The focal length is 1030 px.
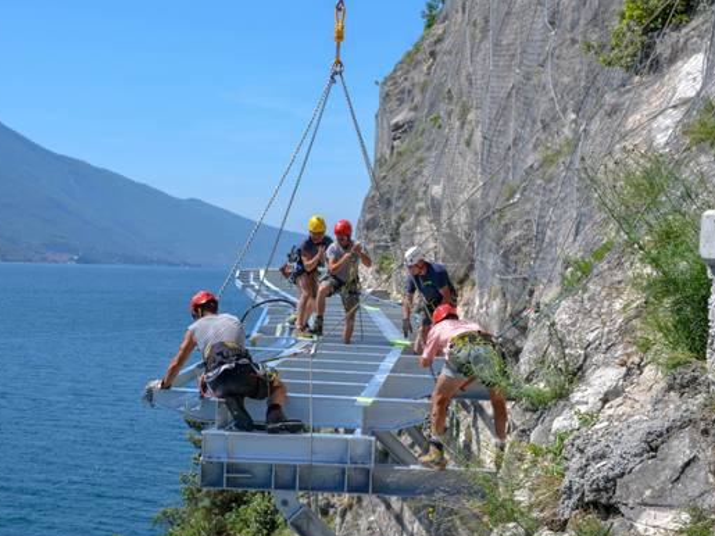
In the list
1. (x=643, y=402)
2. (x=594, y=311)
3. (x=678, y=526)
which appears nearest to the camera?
(x=678, y=526)

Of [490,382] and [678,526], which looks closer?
[678,526]

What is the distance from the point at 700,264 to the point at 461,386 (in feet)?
10.4

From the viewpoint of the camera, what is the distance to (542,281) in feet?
40.2

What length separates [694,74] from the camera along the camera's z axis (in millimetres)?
11476

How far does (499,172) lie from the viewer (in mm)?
17532

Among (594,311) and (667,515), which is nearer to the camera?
(667,515)

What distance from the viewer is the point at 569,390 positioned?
8.23 metres

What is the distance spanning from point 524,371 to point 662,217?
2.30m

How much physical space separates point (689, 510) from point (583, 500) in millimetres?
882

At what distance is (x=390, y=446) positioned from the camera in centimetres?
1391

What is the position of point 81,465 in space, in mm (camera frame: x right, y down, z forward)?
(-9735, 6972, 36232)

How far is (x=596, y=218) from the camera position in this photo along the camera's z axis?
10792 millimetres

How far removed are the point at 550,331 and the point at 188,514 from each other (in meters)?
17.1

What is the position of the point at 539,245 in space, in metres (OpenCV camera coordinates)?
(2.35, -0.30, 13.44)

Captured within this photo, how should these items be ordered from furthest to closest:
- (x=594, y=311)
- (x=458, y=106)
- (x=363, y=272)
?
(x=363, y=272) → (x=458, y=106) → (x=594, y=311)

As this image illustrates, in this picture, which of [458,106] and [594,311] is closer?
[594,311]

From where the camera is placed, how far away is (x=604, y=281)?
8834 millimetres

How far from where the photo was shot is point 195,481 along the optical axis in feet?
85.9

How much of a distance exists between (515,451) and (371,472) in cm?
189

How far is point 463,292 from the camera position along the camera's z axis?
18.1m

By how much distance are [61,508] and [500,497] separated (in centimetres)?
2699

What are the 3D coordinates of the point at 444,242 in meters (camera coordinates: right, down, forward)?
(1.69, -0.50, 20.06)
